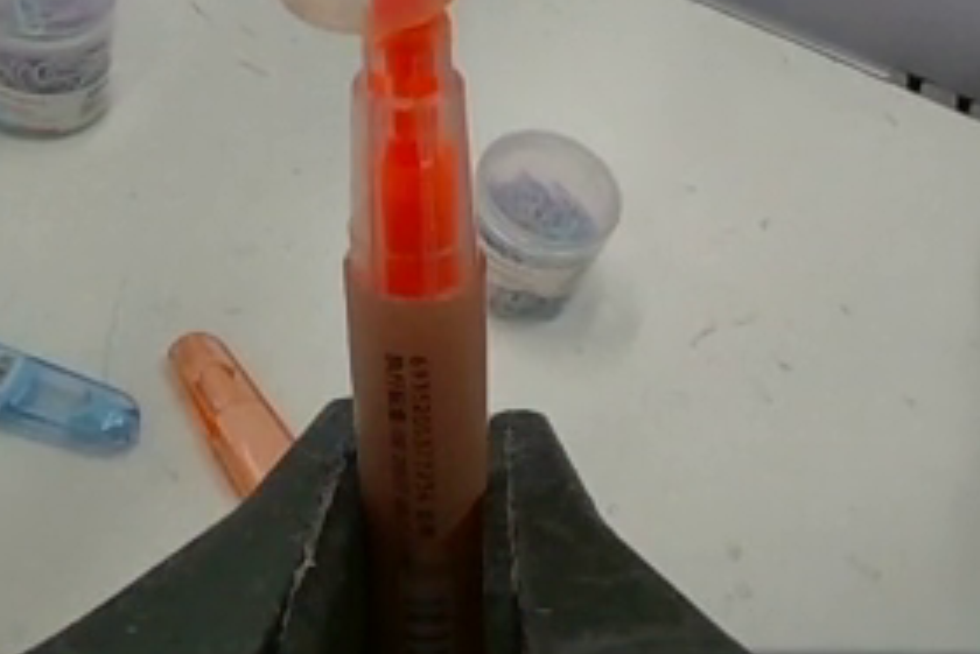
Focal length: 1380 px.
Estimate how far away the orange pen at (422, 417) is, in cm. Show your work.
Actual size ≈ 1.0 cm
Opposite edges: (357, 421), (483, 415)
Size in pixels = sqrt((483 - 357)^2 + (421 - 415)^2) = 126 px
Distance from the camera = focal length * actual size / size in pixels = 1380 * 1.0 / 126 = 11.0 cm
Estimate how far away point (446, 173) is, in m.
0.101
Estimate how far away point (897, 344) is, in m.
0.597
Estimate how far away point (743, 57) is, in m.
0.712
